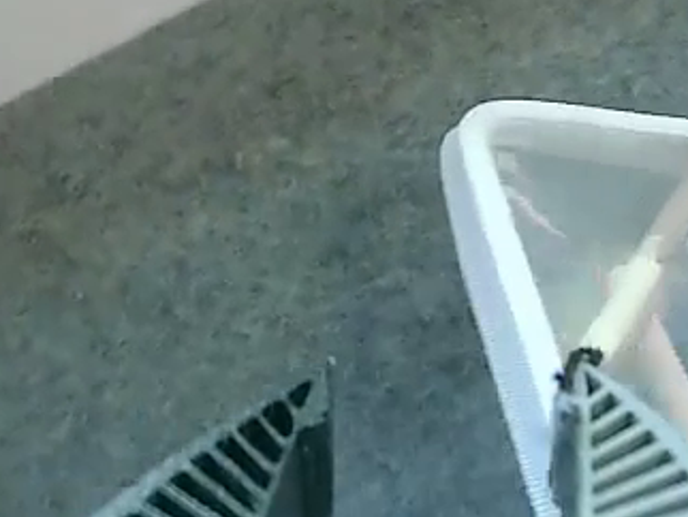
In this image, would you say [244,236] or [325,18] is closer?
[244,236]

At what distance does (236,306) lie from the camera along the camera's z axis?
15.48 inches

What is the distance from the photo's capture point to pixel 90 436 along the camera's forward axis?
1.249ft

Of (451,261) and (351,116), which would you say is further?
(351,116)

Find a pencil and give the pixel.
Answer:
[650,270]

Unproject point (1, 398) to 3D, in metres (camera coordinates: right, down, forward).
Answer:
(-0.141, 0.057, 0.399)

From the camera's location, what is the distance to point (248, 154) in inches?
16.93

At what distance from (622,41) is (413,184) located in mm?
110

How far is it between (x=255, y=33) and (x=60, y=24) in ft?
0.297

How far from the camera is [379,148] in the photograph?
0.414 metres

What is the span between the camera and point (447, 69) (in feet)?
1.399

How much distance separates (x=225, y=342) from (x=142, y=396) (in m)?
0.039

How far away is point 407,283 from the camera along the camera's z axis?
37.9 centimetres

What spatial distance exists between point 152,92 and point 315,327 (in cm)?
15.8

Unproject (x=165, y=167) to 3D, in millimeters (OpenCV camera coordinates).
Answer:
(-81, -41, 438)

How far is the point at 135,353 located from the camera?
394 mm

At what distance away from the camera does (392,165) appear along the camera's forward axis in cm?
40.8

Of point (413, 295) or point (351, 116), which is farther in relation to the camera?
point (351, 116)
